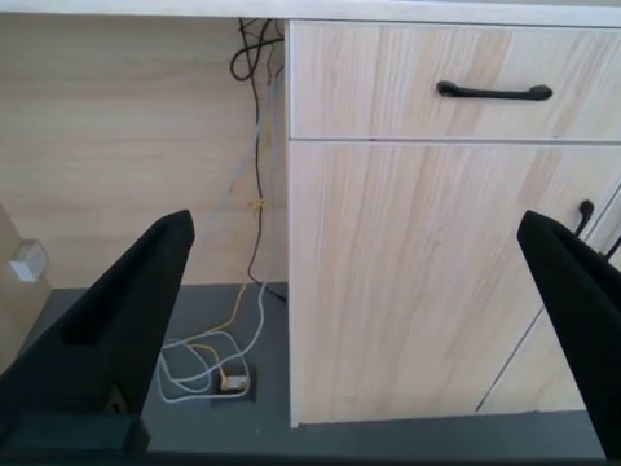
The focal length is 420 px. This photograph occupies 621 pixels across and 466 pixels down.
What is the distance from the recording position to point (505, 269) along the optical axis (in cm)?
67.0

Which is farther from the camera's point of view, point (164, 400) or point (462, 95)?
point (164, 400)

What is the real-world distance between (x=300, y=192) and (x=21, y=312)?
1.07 meters

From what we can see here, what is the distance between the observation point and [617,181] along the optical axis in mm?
561

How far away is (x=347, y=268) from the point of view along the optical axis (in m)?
0.65

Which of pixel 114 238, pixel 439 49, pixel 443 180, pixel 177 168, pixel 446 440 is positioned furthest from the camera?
pixel 114 238

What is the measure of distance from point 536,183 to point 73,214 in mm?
1125

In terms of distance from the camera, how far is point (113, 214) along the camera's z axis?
119.7cm

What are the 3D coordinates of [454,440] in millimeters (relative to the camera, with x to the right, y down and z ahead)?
(339, 488, 1002)

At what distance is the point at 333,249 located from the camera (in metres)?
0.62

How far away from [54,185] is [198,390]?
639 millimetres

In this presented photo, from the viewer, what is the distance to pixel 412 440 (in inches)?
39.54

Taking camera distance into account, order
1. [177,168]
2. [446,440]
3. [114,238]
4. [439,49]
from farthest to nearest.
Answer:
[114,238], [177,168], [446,440], [439,49]

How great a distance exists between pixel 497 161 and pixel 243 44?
2.002 ft

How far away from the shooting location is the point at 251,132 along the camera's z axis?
41.20 inches

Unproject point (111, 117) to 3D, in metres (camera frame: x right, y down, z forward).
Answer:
(-0.450, -0.263, 1.010)

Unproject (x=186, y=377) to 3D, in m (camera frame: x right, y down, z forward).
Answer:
(-0.331, 0.388, 1.177)

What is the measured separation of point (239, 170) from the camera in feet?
3.66

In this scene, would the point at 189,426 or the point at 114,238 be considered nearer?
the point at 189,426

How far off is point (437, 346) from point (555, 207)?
349 mm

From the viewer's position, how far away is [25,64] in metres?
0.93

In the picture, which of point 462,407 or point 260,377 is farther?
point 260,377

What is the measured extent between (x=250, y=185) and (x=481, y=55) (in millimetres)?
784
